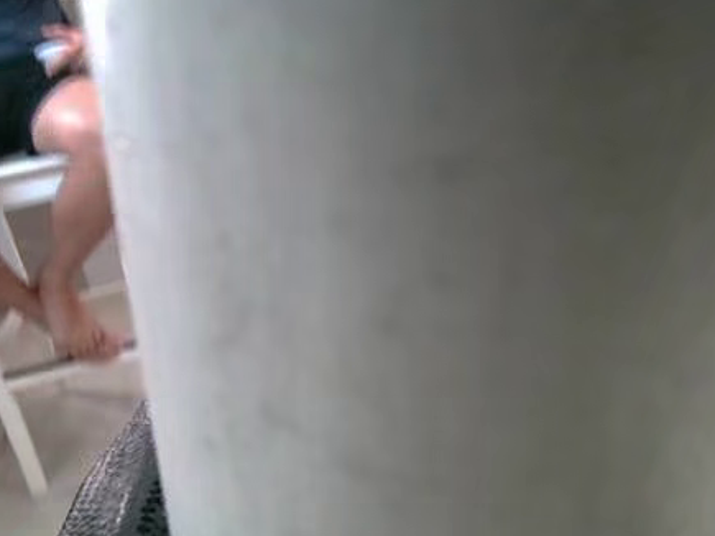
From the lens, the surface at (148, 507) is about 6.6 centimeters away.
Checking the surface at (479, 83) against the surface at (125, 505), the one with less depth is the surface at (479, 83).
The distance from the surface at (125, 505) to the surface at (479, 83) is 5.2 centimeters.
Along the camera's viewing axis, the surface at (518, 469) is 5.4 centimeters out.
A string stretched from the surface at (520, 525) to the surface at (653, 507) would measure 1.2 centimeters.
